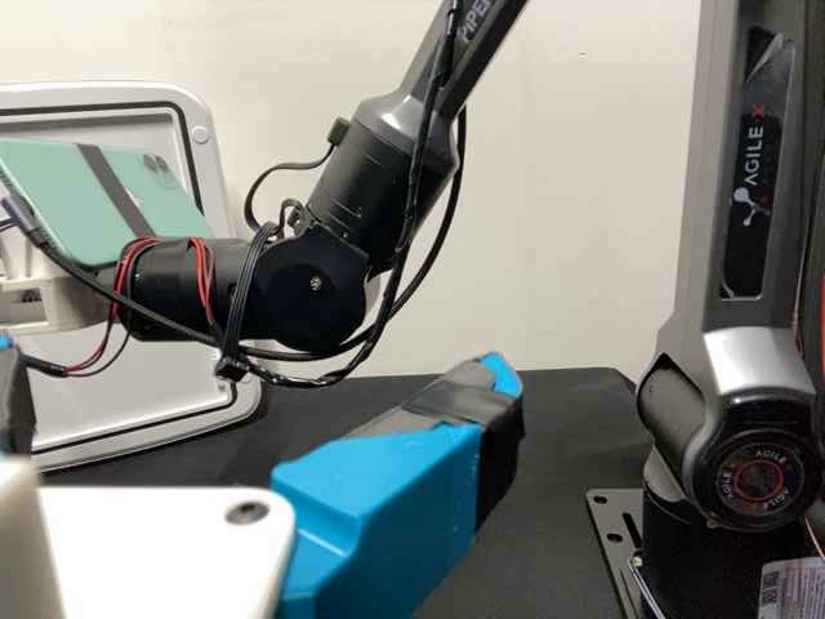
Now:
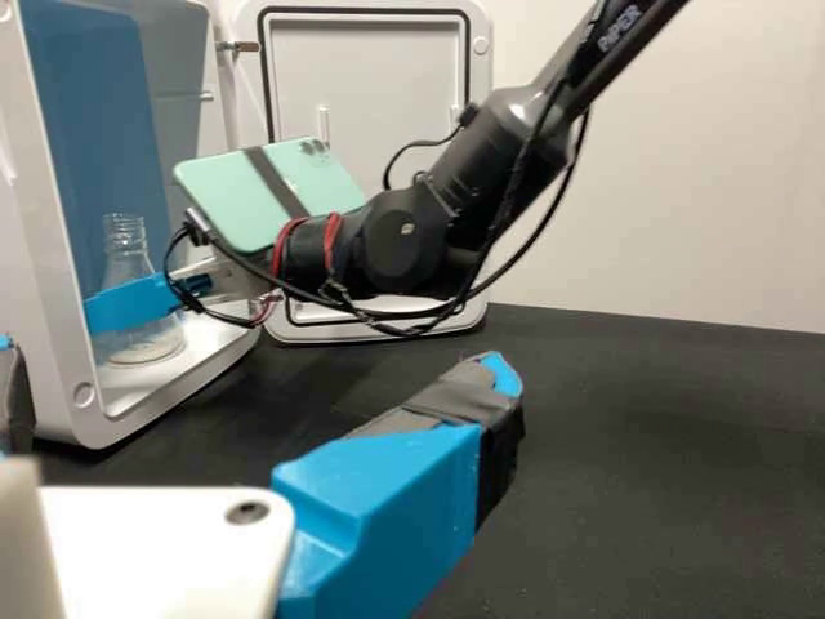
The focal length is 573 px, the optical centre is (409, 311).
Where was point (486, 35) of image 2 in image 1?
[205, 125]
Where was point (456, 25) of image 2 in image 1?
[168, 116]
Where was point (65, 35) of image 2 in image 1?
out of view
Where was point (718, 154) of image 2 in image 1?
[461, 218]
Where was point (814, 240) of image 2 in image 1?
[555, 288]
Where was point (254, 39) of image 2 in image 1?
out of view
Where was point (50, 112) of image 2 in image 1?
out of view
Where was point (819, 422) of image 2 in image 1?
[553, 473]
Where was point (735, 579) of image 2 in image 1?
out of view
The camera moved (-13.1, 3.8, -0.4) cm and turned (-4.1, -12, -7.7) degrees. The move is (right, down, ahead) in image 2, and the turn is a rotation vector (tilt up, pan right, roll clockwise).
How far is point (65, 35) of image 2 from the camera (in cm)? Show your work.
Match in image 1: out of view, so can't triangulate
Estimated depth ≈ 51.7 cm
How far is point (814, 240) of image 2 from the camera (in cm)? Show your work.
Match in image 1: (555, 288)
Lens distortion: too large to triangulate
Estimated depth ≈ 68.4 cm
